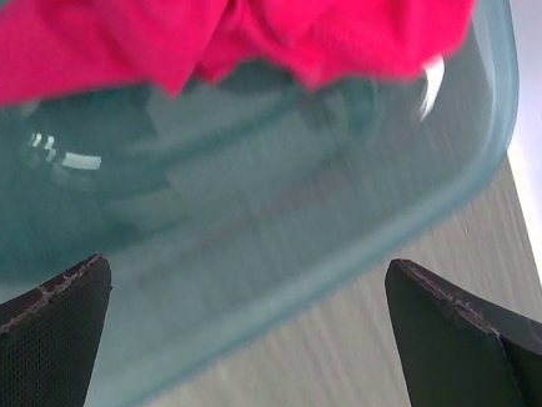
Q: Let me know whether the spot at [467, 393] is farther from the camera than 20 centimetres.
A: No
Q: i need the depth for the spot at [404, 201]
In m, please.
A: Approximately 0.367 metres
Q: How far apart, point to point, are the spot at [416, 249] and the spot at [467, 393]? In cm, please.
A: Approximately 29.0 centimetres
